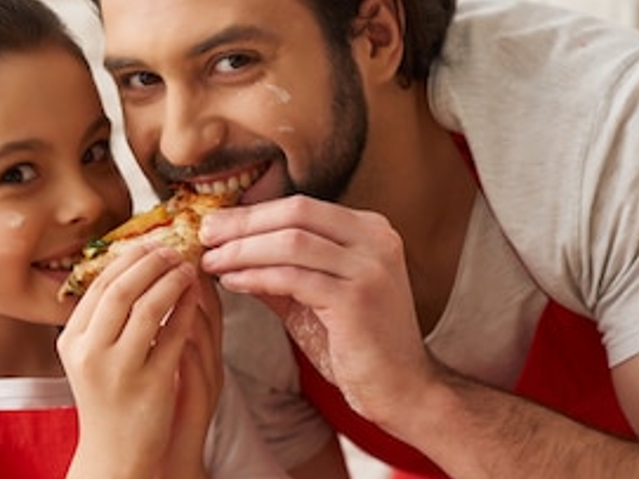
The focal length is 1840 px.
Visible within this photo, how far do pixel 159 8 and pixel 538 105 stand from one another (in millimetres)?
434

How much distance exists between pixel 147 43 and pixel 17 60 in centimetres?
13

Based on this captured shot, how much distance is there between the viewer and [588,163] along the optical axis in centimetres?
194

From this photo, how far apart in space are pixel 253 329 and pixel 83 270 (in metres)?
0.42

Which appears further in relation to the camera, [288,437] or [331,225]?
[288,437]

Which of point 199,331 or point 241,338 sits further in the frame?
point 241,338

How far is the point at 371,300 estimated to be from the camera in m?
1.74

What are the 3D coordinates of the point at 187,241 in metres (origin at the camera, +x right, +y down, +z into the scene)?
(-0.13, 0.00, 1.76)

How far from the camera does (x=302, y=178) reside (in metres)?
1.90

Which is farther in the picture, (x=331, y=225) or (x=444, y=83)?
(x=444, y=83)

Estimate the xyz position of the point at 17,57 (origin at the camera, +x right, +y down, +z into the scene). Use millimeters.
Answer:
(-297, -179, 1795)

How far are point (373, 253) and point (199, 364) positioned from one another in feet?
0.69

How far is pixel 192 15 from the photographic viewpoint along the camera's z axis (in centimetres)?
184

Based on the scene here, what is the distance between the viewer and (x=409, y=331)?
1.78 m

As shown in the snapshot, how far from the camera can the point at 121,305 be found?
5.53 ft

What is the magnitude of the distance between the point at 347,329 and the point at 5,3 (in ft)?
1.57

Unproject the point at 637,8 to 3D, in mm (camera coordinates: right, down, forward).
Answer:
(443, -323, 2594)

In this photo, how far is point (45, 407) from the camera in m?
1.87

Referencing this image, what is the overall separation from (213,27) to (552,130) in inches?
15.5

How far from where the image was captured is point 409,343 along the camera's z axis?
5.85 feet

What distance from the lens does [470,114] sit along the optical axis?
202 centimetres
